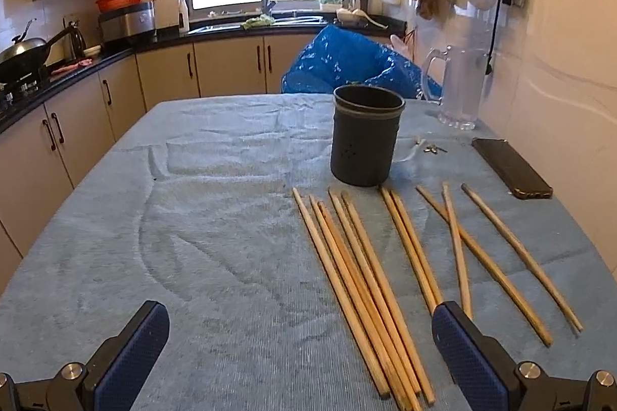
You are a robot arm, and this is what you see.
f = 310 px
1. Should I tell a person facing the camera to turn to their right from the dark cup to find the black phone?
no
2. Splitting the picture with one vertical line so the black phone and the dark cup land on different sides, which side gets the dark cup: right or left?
left
